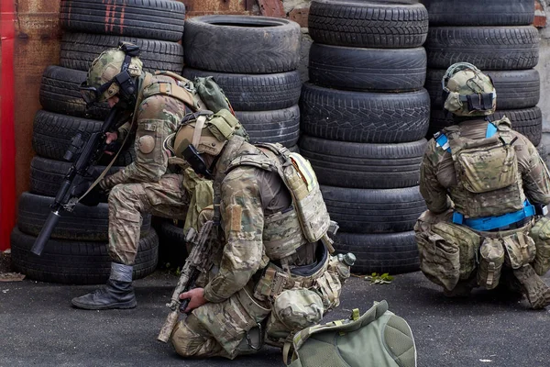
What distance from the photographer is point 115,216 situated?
12641 mm

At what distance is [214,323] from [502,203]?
2.95 m

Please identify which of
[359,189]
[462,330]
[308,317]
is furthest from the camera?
[359,189]

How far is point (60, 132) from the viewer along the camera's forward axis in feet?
44.1

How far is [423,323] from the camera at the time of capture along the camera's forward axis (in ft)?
41.2

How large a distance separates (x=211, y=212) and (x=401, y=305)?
6.32 feet

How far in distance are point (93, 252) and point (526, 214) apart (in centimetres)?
311

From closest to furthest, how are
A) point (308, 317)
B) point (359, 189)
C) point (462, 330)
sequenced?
point (308, 317) → point (462, 330) → point (359, 189)

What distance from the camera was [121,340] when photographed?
11477 mm

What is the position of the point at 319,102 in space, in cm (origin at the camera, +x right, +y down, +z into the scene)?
(35, -64, 1476)

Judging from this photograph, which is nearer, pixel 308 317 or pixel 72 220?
pixel 308 317

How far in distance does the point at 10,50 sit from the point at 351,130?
2684mm

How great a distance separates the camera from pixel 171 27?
1378 cm

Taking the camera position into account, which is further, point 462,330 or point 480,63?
point 480,63

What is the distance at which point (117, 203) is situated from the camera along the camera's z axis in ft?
41.6

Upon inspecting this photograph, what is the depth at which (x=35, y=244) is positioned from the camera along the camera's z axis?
12672 mm

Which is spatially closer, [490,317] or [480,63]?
[490,317]

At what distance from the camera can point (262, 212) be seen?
10.3m

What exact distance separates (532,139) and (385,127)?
2083 millimetres

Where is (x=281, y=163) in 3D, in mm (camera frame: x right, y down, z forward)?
(38, -110, 10484)

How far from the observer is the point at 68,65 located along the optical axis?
535 inches

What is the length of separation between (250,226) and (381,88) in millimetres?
4567

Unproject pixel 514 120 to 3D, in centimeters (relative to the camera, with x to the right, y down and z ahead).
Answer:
(201, -53, 1577)
